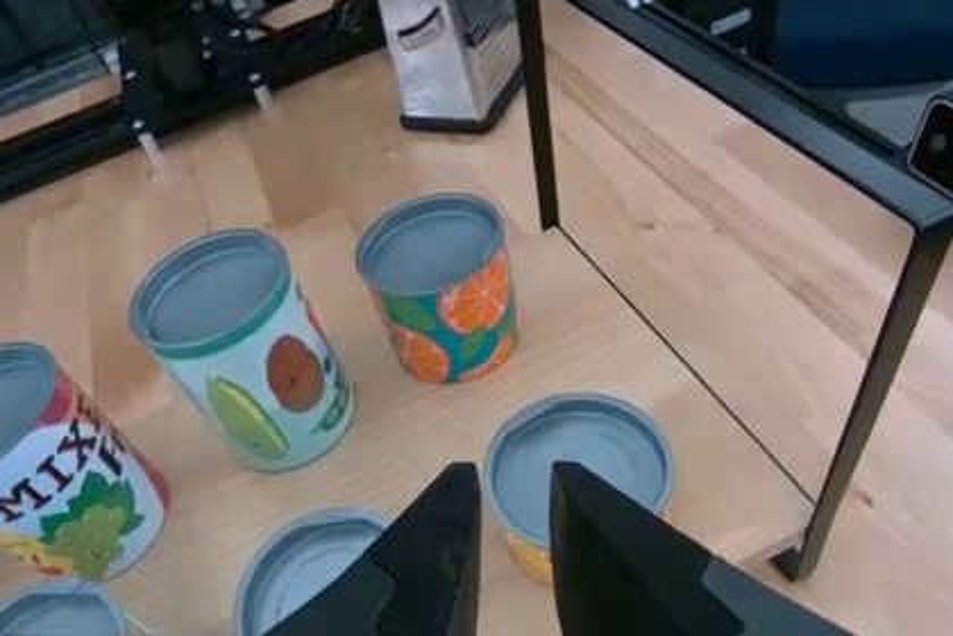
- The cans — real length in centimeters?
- approximately 10.3 cm
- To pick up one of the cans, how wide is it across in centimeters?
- approximately 5.7 cm
